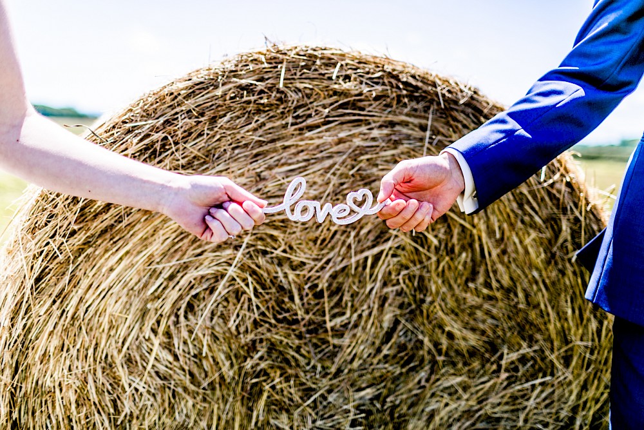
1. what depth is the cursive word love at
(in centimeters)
Maybe 88.2 centimeters.
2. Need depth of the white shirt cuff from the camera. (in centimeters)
It's 82.7 centimeters away.
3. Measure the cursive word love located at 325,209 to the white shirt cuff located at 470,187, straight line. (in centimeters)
Best guess: 17.3 centimeters.
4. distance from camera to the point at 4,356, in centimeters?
Roughly 106.1 centimeters.
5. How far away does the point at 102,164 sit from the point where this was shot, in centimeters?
I'd estimate 83.2 centimeters.
